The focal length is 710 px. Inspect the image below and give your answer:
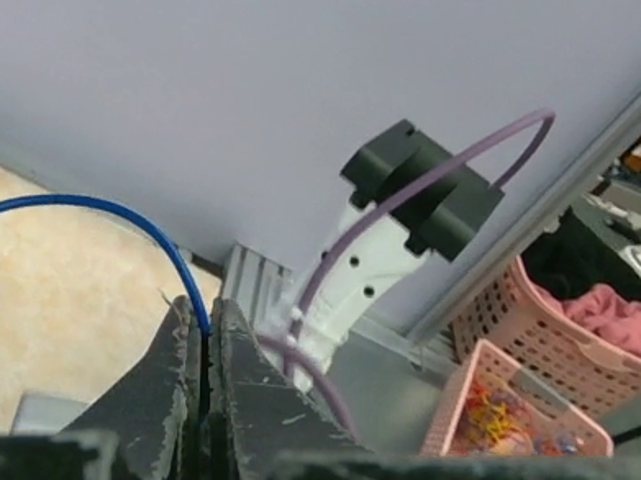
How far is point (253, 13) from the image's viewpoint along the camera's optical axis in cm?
81.3

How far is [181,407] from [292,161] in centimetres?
84.7

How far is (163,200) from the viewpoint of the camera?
969 mm

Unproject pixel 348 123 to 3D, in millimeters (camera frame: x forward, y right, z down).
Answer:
(892, 31, -145)

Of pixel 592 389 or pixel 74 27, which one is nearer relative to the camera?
pixel 74 27

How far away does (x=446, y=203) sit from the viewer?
46.7 centimetres

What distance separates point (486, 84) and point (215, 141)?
0.34 m

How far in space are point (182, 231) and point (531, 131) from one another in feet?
1.55

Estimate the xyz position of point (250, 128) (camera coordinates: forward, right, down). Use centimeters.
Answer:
(90.1, -9.2, -14.3)

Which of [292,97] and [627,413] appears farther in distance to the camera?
[627,413]

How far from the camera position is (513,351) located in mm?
1045

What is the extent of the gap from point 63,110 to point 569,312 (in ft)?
2.44

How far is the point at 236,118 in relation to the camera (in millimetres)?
893

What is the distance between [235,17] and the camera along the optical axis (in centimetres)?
81.5

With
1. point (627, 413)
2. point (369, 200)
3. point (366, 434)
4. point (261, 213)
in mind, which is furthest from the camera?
point (627, 413)

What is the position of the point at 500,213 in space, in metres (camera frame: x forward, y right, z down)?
(0.958, 0.226, -0.035)

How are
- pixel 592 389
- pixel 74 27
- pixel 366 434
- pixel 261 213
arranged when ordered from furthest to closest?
pixel 592 389 → pixel 261 213 → pixel 366 434 → pixel 74 27

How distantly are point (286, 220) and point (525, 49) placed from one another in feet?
1.20

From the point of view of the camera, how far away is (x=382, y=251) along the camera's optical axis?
0.47m

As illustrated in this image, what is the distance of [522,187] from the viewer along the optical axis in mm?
936

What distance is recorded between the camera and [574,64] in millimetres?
841

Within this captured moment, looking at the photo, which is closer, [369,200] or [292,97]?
[369,200]

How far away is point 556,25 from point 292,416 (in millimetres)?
816
